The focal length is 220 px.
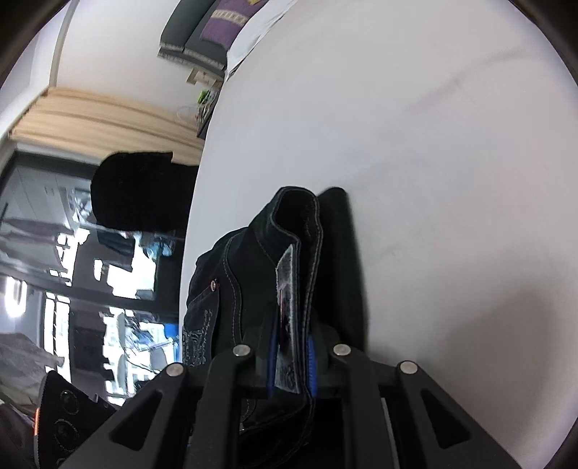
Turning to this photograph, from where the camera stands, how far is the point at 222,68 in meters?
1.241

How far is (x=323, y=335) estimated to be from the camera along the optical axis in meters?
0.093

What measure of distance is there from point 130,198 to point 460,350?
1.526m

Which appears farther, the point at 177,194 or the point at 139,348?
the point at 139,348

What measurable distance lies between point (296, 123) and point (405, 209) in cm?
18.0

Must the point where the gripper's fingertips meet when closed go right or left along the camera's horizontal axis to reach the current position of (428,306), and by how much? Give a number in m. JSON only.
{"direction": "right", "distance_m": 0.064}

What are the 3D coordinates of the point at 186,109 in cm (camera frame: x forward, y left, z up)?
(163.7, 97.3, 131.7)

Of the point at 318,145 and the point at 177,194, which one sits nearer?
the point at 318,145

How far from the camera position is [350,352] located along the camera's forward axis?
79 millimetres

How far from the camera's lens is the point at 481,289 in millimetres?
70

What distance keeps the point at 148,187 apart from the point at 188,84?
1079mm

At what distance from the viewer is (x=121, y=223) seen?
111.4 cm

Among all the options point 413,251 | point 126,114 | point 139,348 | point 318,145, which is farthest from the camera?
point 139,348

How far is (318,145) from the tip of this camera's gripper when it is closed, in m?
0.146

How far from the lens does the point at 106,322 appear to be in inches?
73.09

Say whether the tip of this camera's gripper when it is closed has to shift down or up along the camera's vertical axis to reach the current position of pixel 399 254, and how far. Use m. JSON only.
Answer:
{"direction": "up", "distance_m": 0.034}

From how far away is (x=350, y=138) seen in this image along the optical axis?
155 mm

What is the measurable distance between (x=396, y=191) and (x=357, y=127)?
0.070 metres

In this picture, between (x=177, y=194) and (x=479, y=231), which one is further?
(x=177, y=194)

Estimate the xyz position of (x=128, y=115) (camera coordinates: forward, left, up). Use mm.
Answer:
(1256, 1356, 1131)

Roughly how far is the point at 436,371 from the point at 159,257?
67.27 inches

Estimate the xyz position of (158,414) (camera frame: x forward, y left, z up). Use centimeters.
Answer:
(4.4, 3.9, -4.9)

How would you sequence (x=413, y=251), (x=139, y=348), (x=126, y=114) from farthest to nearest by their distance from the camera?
(x=139, y=348) → (x=126, y=114) → (x=413, y=251)

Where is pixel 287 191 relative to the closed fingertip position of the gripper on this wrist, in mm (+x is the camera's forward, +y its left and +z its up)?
(15, 3, 75)

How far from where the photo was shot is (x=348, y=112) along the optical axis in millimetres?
162

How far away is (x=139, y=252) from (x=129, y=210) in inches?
60.49

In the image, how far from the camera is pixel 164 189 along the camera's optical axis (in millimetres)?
1206
